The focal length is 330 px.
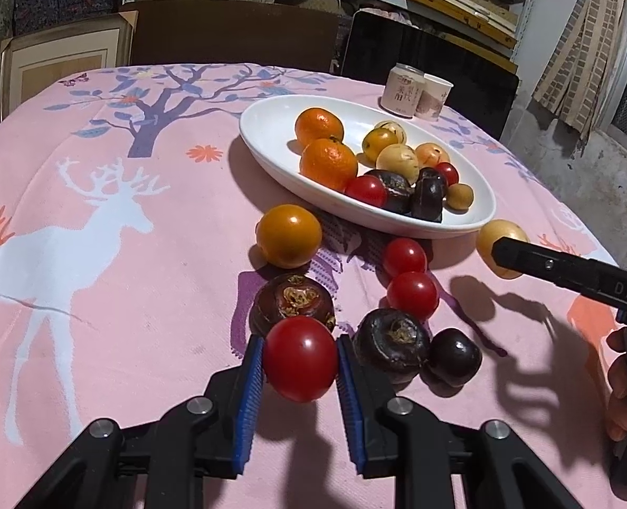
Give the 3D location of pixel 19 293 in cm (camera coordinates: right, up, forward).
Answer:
(-16.8, -2.1, 12.8)

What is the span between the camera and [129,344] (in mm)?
133

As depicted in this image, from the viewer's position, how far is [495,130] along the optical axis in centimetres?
153.1

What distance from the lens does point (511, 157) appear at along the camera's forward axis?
1.693 ft

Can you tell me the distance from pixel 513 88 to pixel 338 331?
186.9cm

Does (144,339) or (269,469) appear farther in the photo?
(144,339)

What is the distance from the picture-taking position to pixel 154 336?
143 mm

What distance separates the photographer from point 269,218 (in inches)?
7.18

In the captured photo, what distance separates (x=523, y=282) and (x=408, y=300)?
16.0cm

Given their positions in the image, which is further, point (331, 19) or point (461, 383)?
point (331, 19)

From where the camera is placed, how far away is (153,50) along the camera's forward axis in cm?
98.7

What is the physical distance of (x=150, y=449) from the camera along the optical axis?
59 mm

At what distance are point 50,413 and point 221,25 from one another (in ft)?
4.503

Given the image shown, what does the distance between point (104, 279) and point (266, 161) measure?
0.133 meters

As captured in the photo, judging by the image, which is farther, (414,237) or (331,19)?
(331,19)

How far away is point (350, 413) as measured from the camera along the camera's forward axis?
0.265 feet

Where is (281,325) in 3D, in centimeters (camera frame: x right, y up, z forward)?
(-1.1, -2.5, 11.3)

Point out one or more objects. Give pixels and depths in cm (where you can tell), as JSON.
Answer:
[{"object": "red cherry tomato", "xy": [301, 358], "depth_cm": 10.2}, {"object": "pink deer tablecloth", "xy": [66, 287], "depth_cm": 13.8}, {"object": "white oval plate", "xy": [272, 129], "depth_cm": 31.1}, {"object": "brown water chestnut", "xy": [293, 306]}, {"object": "orange fruit", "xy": [288, 236], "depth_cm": 18.0}]
